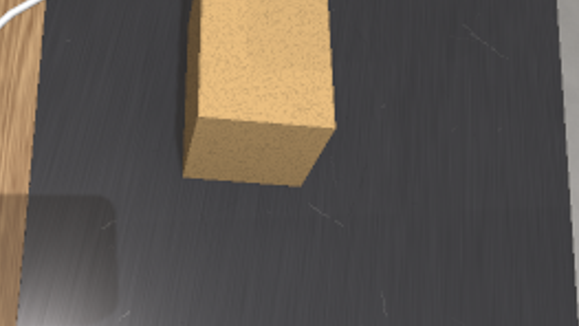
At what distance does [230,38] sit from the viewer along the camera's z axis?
0.293 meters

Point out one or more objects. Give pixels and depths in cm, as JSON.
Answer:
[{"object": "box", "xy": [258, 69], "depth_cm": 29.0}]

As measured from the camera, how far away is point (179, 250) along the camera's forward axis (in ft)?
1.007

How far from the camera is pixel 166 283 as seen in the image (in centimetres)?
29.9

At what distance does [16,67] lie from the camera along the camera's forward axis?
1.065 ft

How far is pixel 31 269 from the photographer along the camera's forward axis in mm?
288
